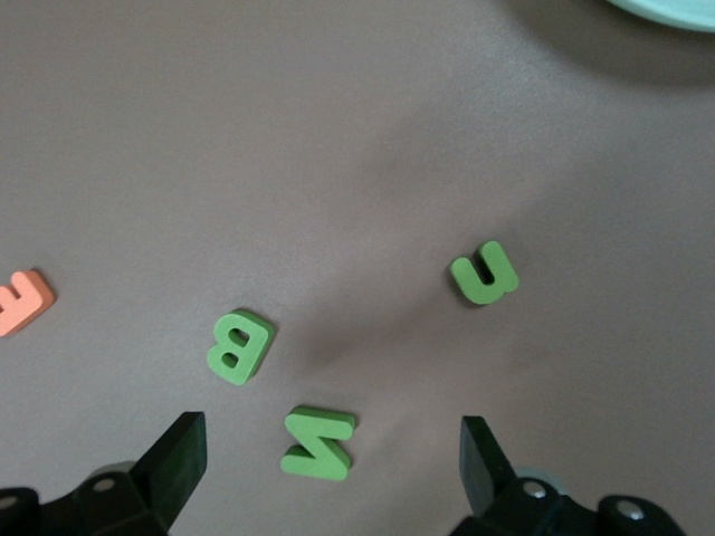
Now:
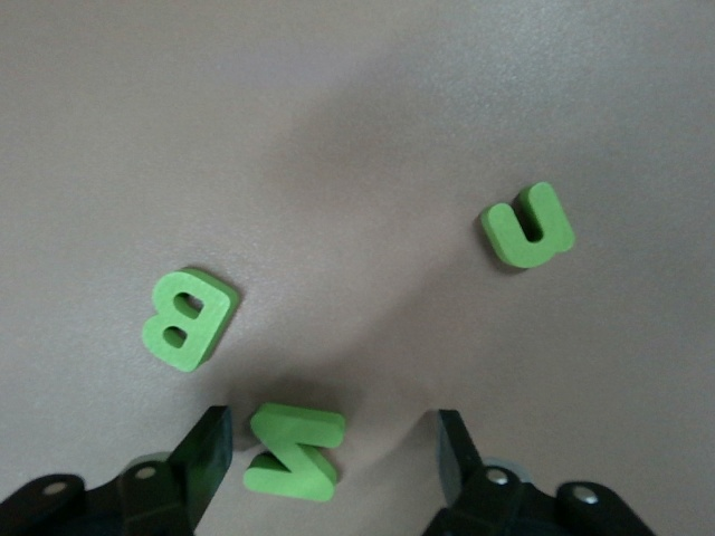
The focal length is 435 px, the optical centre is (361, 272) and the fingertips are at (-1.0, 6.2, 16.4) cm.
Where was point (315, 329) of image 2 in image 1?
[331, 352]
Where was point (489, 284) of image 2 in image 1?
[459, 315]
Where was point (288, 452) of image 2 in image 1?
[313, 444]
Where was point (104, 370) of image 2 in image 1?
[179, 385]
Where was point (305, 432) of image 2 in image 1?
[324, 428]
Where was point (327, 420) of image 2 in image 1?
[341, 419]
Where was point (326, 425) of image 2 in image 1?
[340, 423]
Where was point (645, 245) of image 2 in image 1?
[575, 283]
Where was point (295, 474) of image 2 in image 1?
[318, 460]
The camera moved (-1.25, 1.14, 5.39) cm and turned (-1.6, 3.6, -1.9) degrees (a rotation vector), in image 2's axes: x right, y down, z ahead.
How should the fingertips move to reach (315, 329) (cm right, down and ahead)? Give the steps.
Same point in image 1: (331, 352)
Lens distortion: small
With the camera's turn undone = (331, 352) rotated by (1.6, -3.6, 1.9) degrees = (301, 338)
Parallax in x = 301 - 315 = -14 px
Pixels from centre = 301 - 361 = -60 px
Depth = (focal length × move right - pixels from centre × move ahead) / parallax = (435 × (-1.25) - (-60) × 5.39) / (-14) = (-543.75 - (-323.4)) / (-14) = -220.35 / (-14) = 15.7 cm
Right of the camera = (x - centre x) × depth / focal length = (315 - 361) × 15.7 / 435 = -1.7 cm
Down from the camera = (y - centre y) × depth / focal length = (329 - 272) × 15.7 / 435 = 2.1 cm
From the fingertips = (right, down, depth) - fingertips = (-1.7, 2.1, 15.7) - (-1.0, 6.2, 16.4) = (-0.7, -4.1, -0.7) cm
If I closed now, would that point be between the fingertips? no
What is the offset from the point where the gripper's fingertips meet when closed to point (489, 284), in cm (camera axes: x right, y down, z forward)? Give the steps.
Same point in image 1: (459, 315)
Lens distortion: small
With the camera's turn undone = (459, 315) rotated by (1.6, -3.6, 1.9) degrees = (429, 305)
Parallax in x = 429 - 489 = -60 px
Pixels from centre = 429 - 361 = 68 px
Depth = (focal length × move right - pixels from centre × move ahead) / parallax = (435 × (-1.25) - 68 × 5.39) / (-60) = (-543.75 - 366.52) / (-60) = -910.27 / (-60) = 15.2 cm
Right of the camera = (x - centre x) × depth / focal length = (489 - 361) × 15.2 / 435 = 4.5 cm
Down from the camera = (y - centre y) × depth / focal length = (284 - 272) × 15.2 / 435 = 0.4 cm
From the fingertips = (right, down, depth) - fingertips = (4.5, 0.4, 15.2) - (-1.0, 6.2, 16.4) = (5.5, -5.8, -1.2) cm
If I closed now, would that point be between the fingertips? no
